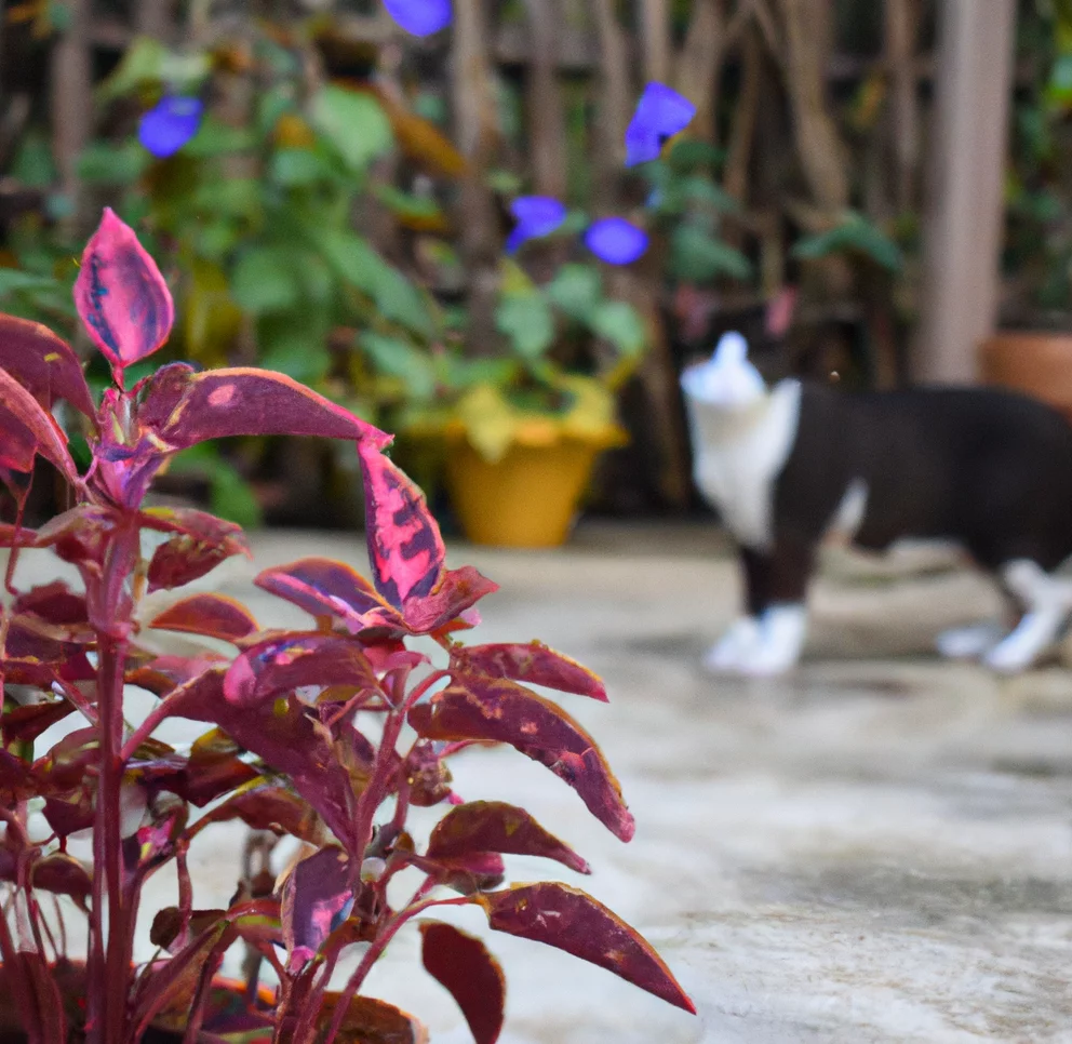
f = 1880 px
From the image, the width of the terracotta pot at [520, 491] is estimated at 13.0 centimeters.
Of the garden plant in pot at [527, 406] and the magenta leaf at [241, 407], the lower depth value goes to the magenta leaf.
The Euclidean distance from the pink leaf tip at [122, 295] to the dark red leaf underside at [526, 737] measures 16.3 centimeters.
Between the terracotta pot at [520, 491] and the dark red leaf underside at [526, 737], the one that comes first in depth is the dark red leaf underside.
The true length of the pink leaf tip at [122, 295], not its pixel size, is 4.2 centimeters.
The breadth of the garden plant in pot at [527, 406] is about 26.0 centimeters.
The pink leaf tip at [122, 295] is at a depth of 51.4 centimeters.
